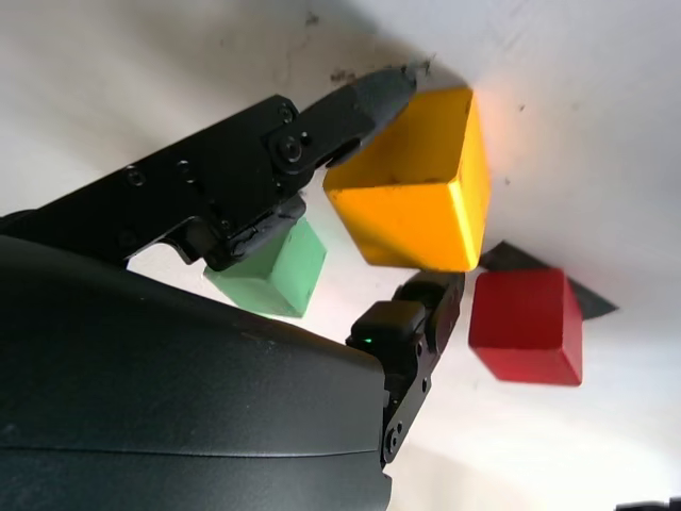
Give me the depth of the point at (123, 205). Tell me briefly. The depth of the point at (123, 205) is 7.3 cm.
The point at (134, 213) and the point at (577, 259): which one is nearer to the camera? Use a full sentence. Between the point at (134, 213) and the point at (577, 259), the one more in the foreground is the point at (134, 213).
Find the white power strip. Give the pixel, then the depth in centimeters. I can't see the white power strip here.
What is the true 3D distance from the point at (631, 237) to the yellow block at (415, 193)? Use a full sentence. The vector from the point at (631, 237) to the yellow block at (415, 193) has a length of 12.3 cm.
